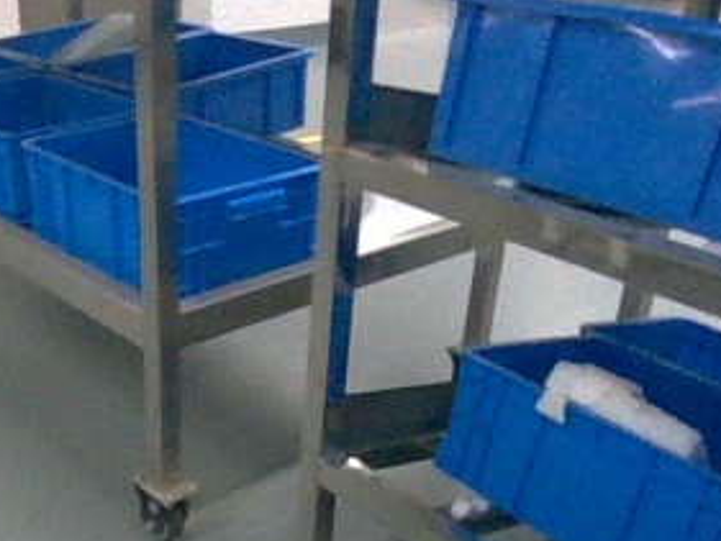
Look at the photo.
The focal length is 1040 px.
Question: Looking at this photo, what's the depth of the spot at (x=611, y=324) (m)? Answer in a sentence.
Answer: The estimated depth of the spot at (x=611, y=324) from the camera is 1.55 m.

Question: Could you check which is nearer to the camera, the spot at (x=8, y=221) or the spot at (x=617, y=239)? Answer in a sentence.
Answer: Checking the spot at (x=8, y=221) against the spot at (x=617, y=239), the one with less depth is the spot at (x=617, y=239).

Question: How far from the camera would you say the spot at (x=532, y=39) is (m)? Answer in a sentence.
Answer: In camera coordinates, the spot at (x=532, y=39) has a depth of 1.09 m.

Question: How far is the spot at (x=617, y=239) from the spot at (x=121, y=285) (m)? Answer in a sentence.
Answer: Measured point to point, the spot at (x=617, y=239) and the spot at (x=121, y=285) are 0.83 m apart.

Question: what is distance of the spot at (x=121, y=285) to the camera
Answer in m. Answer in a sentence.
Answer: In this image, the depth of the spot at (x=121, y=285) is roughly 1.55 m.

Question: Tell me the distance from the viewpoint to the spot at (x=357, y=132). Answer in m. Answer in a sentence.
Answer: The spot at (x=357, y=132) appears at a camera distance of 1.22 m.

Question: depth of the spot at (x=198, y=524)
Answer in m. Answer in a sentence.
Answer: The range from the camera to the spot at (x=198, y=524) is 1.61 m.

